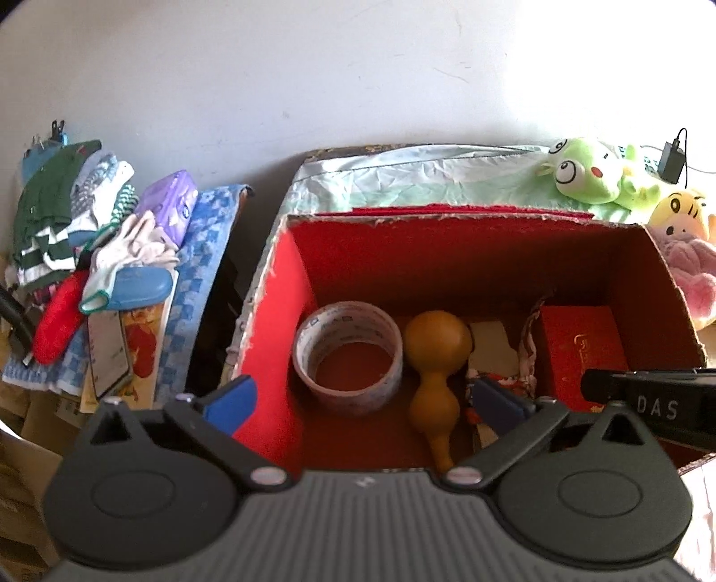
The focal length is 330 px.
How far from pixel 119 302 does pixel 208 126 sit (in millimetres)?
373

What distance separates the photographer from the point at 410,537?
0.04 metres

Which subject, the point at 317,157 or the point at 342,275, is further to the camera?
the point at 317,157

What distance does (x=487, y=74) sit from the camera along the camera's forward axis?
1.405ft

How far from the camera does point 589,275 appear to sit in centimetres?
24.7

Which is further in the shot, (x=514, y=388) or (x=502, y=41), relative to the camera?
(x=502, y=41)

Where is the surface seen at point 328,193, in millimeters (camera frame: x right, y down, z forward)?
(-58, -148, 456)

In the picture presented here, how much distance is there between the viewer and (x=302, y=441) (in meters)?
0.25

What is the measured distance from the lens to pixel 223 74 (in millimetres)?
439

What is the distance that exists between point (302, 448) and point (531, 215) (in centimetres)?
25.2

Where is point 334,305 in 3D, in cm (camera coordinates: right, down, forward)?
(-2.8, 0.6, 26.8)

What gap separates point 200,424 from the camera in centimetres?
7.7

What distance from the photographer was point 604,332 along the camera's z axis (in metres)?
0.24

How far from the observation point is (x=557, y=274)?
0.25 metres

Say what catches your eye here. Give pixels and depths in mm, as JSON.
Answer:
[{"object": "red cardboard box", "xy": [286, 286], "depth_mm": 235}, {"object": "tape roll", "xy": [348, 355], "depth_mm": 303}, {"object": "orange gourd", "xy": [436, 371], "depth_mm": 251}]

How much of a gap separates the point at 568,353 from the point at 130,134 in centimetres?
81.9

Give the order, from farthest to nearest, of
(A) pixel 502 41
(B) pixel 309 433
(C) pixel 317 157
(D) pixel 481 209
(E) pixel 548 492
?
(C) pixel 317 157, (A) pixel 502 41, (B) pixel 309 433, (D) pixel 481 209, (E) pixel 548 492

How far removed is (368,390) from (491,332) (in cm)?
11.5
